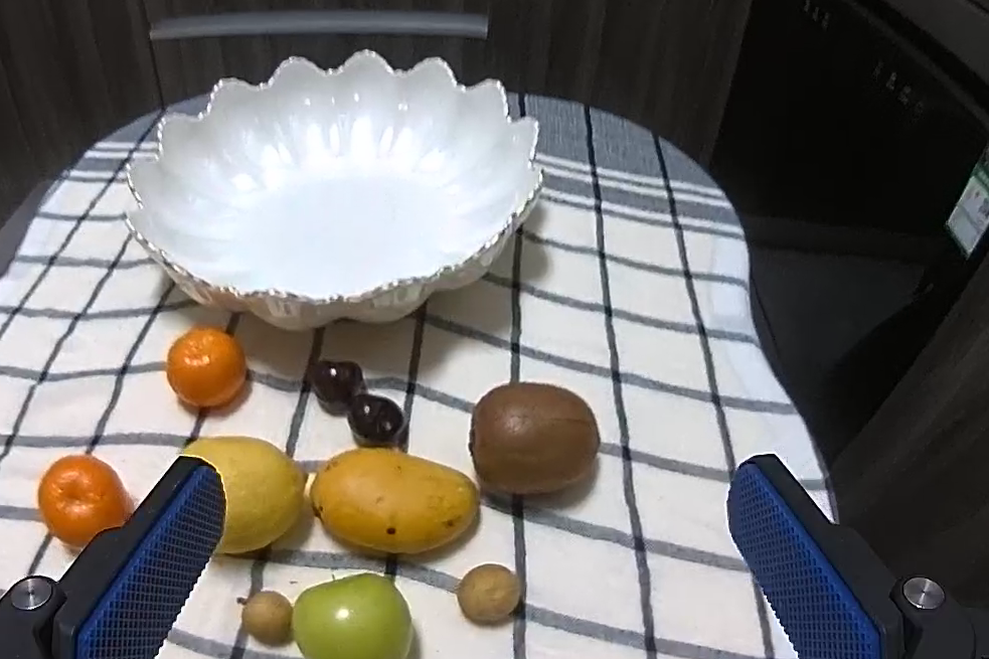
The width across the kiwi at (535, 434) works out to 6 cm.
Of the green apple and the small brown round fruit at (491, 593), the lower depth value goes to the green apple.
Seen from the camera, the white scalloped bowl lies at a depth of 47 cm.
